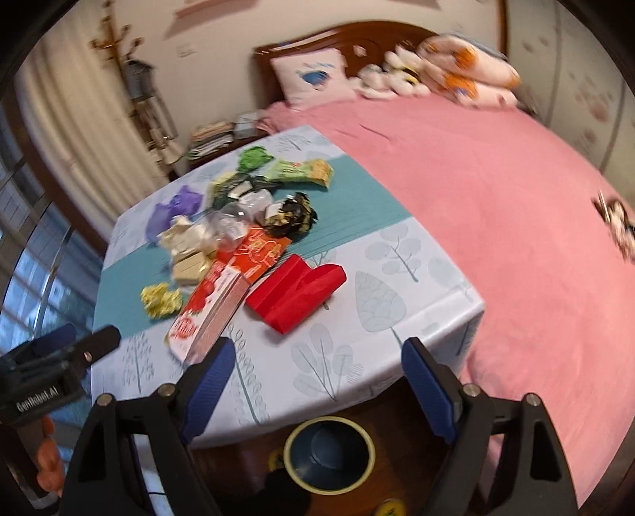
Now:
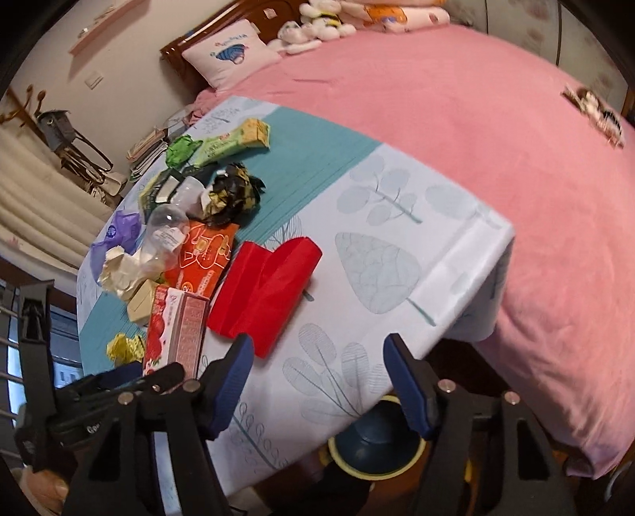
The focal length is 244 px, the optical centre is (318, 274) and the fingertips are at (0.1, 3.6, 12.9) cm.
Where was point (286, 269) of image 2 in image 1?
[322, 281]
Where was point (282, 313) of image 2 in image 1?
[306, 310]
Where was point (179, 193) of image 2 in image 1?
[252, 198]
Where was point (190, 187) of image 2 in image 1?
[263, 197]
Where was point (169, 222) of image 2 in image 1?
[238, 217]
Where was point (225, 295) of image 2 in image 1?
[268, 285]
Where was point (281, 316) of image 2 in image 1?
[307, 310]
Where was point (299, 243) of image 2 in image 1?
[335, 268]
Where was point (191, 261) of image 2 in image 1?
[244, 252]
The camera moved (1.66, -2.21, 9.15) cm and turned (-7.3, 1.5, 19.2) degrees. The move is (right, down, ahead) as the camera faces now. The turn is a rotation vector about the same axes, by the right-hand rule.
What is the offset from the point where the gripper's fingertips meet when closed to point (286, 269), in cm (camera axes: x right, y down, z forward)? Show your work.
Match in image 1: (322, 281)
Lens distortion: small
With the camera's turn undone = (322, 281) rotated by (7.3, -1.5, -19.2) degrees = (313, 250)
Parallax in x = 313 − 286 = 27 px
Pixels from centre = 313 − 318 = -5 px
Depth = (focal length × move right − pixels from centre × move ahead) ÷ parallax = (244 × 1.66 − (-5) × 9.15) ÷ 27 = (405.04 − (-45.75)) ÷ 27 = 450.79 ÷ 27 = 16.7 cm
Right of the camera = (x − centre x) × depth ÷ focal length = (286 − 318) × 16.7 ÷ 244 = -2.2 cm
Down from the camera = (y − centre y) × depth ÷ focal length = (269 − 274) × 16.7 ÷ 244 = -0.3 cm
Offset = (right, down, depth) − fingertips = (-2.2, -0.3, 16.7) − (0.1, 3.6, 12.9) = (-2.3, -3.9, 3.8) cm
If I closed now, would that point be between the fingertips? no
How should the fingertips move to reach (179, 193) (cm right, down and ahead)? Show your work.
Match in image 1: (252, 198)
Lens distortion: too large to triangulate
Depth by eye ≈ 24.9 cm
Right of the camera ≈ -16.8 cm
Down from the camera ≈ -9.9 cm
Offset = (right, down, depth) − fingertips = (-16.8, -9.9, 24.9) − (0.1, 3.6, 12.9) = (-16.9, -13.5, 12.0) cm
If I closed now, would that point be between the fingertips? no
